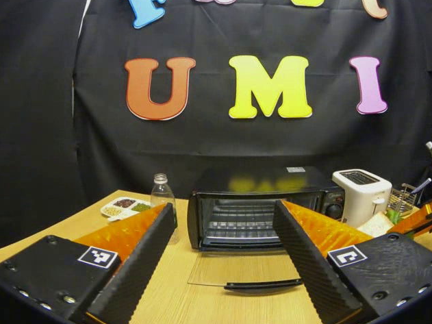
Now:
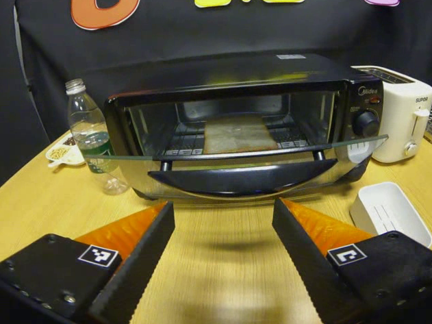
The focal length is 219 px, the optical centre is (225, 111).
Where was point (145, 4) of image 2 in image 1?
[190, 107]
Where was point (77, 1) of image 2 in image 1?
[133, 89]
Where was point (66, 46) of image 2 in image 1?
[117, 125]
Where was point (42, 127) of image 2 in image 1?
[80, 183]
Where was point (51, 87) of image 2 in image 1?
[97, 154]
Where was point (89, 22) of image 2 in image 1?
[142, 111]
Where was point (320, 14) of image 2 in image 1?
[322, 126]
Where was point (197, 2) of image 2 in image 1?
[231, 113]
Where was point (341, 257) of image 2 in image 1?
on the gripper
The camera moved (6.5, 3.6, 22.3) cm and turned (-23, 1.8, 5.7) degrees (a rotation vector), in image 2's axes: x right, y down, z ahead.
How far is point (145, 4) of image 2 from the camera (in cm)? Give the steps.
Match in image 1: (190, 107)
Lens distortion: too large to triangulate
Estimated depth: about 57.4 cm
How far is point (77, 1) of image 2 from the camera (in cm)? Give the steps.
Match in image 1: (133, 89)
Lens distortion: too large to triangulate
Estimated depth: about 54.4 cm
